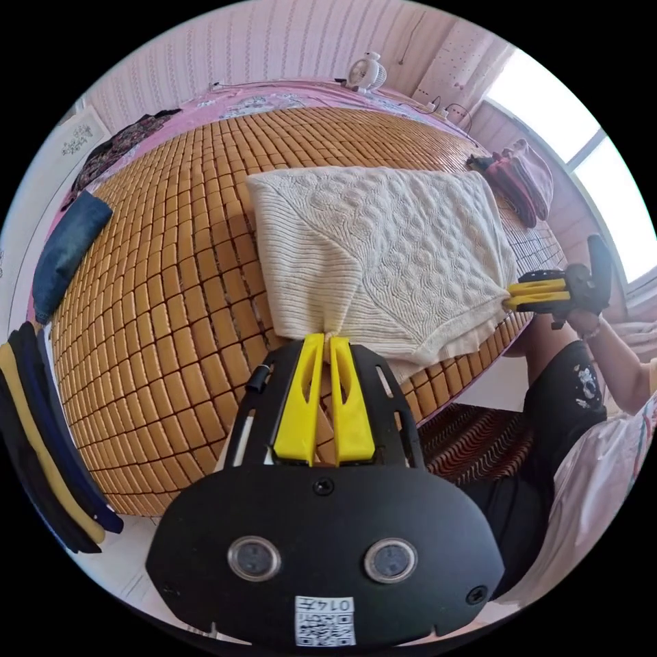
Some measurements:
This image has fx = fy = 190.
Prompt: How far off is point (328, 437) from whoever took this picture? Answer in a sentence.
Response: Relative to the camera, point (328, 437) sits at a depth of 197 millimeters.

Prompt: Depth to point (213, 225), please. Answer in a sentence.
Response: Point (213, 225) appears at a camera distance of 231 millimeters.

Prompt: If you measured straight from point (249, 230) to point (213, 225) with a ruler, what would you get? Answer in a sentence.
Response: The real-world distance between point (249, 230) and point (213, 225) is approximately 63 millimeters.

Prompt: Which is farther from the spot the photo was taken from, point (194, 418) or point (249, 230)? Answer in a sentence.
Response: Depth comparison of point (194, 418) and point (249, 230): the farther is point (249, 230).

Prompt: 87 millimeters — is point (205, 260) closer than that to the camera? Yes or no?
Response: No.

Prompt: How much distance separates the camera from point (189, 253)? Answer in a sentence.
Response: The picture puts point (189, 253) at a depth of 216 millimeters.

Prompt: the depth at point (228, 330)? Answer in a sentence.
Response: Point (228, 330) appears at a camera distance of 206 millimeters.

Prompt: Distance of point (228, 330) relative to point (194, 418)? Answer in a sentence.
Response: The distance from point (194, 418) to point (228, 330) is 112 millimeters.

